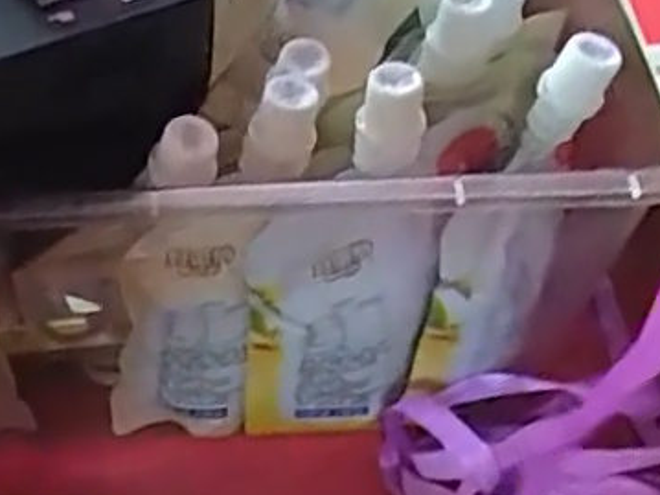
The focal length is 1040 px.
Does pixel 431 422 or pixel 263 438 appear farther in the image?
pixel 263 438

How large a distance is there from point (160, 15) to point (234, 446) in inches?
6.75

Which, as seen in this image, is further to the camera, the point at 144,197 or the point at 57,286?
the point at 57,286

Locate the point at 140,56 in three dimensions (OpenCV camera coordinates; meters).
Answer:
(-0.051, -0.052, 0.281)

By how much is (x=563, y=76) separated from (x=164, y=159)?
0.114 m

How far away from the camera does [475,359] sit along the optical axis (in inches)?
13.76

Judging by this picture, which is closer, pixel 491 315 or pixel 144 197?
pixel 144 197

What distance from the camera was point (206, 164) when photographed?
0.278 meters

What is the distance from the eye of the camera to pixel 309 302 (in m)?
0.320

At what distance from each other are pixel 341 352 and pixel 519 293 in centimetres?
5.9

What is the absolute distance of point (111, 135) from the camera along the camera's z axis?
0.930ft

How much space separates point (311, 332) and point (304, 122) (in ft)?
0.240

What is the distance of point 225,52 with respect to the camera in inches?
14.40

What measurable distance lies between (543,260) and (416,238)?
0.147 feet

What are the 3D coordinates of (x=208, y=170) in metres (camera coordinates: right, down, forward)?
(-0.033, -0.021, 0.280)

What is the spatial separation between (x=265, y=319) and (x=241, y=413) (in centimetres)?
5.9

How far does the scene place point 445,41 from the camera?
32.2cm

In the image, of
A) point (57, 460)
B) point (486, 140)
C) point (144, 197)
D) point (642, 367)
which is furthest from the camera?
point (57, 460)

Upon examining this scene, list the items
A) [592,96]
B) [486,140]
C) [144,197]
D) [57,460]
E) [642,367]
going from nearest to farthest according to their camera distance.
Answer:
[642,367]
[144,197]
[592,96]
[486,140]
[57,460]

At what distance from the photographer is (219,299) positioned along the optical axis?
321mm

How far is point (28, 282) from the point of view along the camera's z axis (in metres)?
0.328

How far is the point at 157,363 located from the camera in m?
0.335

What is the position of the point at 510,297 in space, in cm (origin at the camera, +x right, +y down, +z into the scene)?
(5.5, 1.6, 33.4)
